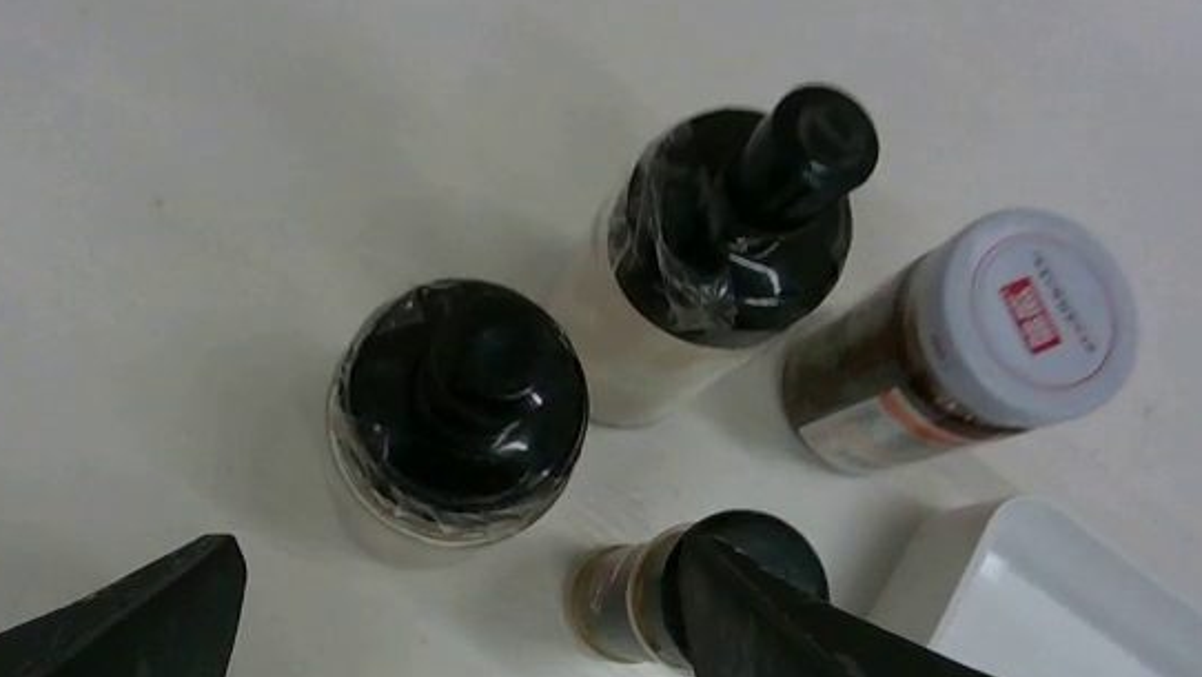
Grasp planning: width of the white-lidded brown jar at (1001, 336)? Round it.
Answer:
I'd say 6 cm.
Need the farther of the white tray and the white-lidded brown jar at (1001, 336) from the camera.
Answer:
That's the white tray.
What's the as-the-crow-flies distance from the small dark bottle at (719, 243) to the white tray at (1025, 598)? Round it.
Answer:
Estimated: 21 cm.
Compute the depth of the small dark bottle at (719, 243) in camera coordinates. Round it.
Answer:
Somewhere near 20 cm.
